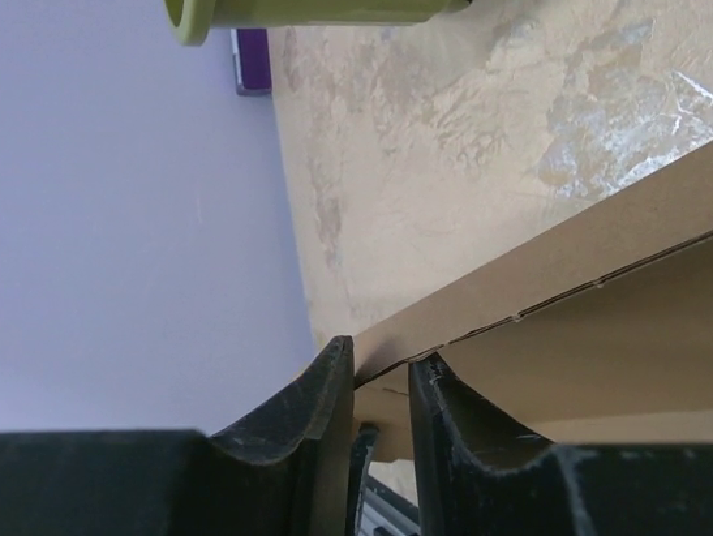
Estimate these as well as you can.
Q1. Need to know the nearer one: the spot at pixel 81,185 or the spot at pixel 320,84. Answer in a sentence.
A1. The spot at pixel 320,84 is nearer the lens.

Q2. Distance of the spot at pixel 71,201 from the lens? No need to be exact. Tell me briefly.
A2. Depth: 66 cm.

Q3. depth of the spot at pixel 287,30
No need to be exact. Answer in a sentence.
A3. The depth is 63 cm.

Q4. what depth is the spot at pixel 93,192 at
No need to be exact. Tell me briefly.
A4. Estimated at 67 cm.

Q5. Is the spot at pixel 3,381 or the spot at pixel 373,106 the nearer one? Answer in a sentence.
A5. The spot at pixel 373,106 is the nearer one.

